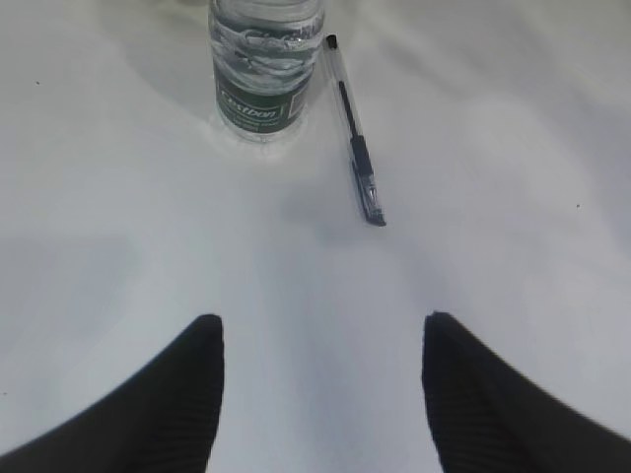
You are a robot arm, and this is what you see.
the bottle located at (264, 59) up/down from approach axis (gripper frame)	Up: 61 millimetres.
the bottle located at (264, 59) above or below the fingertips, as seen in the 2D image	Above.
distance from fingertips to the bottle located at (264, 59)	171 millimetres.
